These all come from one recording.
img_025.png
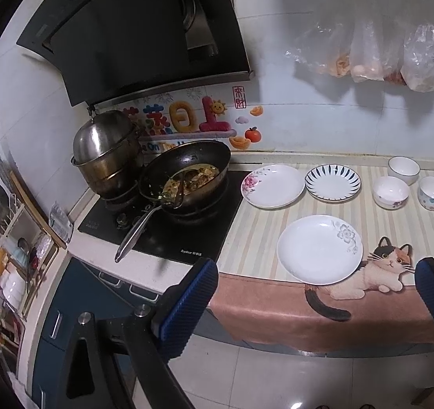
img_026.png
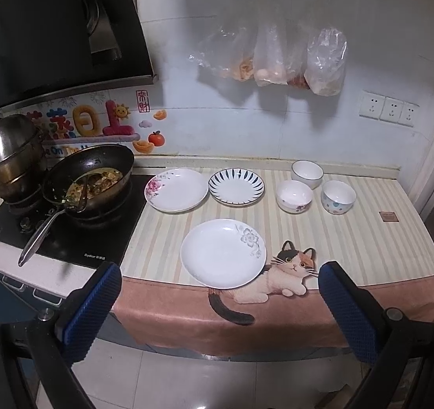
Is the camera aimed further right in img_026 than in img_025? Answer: Yes
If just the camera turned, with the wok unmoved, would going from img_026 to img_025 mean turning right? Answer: No
